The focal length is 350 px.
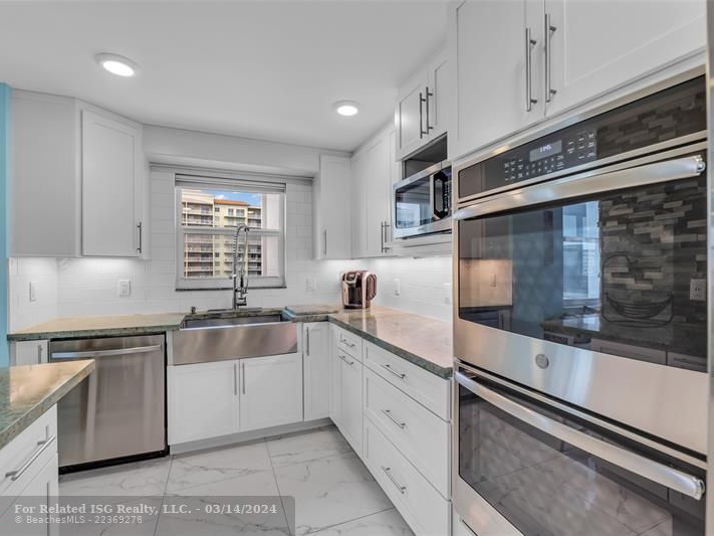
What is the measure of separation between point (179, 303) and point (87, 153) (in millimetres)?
1262

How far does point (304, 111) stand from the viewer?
2.41 m

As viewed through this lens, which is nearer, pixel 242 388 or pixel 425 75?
pixel 425 75

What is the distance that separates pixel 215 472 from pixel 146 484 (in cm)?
38

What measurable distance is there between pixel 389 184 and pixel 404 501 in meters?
1.88

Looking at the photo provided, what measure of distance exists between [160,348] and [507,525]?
7.25 feet

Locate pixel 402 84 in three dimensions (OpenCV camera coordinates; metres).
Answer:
(0.27, -1.07, 2.05)

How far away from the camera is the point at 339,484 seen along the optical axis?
2.06 metres

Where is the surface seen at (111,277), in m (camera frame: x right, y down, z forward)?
(-1.92, 0.07, 2.77)

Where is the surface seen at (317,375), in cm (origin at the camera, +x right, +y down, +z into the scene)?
(-30, 84, 273)

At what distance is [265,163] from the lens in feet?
9.74

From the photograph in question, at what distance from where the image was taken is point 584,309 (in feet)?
2.70

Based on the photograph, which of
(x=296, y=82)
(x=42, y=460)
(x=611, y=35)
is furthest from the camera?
(x=296, y=82)

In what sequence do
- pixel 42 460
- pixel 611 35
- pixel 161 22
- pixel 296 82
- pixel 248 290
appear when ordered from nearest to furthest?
pixel 611 35 → pixel 42 460 → pixel 161 22 → pixel 296 82 → pixel 248 290

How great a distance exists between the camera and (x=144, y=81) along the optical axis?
204cm

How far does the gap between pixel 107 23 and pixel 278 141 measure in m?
1.47

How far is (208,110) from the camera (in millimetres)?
2392

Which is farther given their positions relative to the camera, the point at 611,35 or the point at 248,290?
the point at 248,290

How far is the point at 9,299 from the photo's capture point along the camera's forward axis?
6.72 ft

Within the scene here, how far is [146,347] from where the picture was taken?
2.31m

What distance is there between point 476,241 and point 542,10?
65 cm

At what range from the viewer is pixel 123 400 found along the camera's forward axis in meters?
2.26
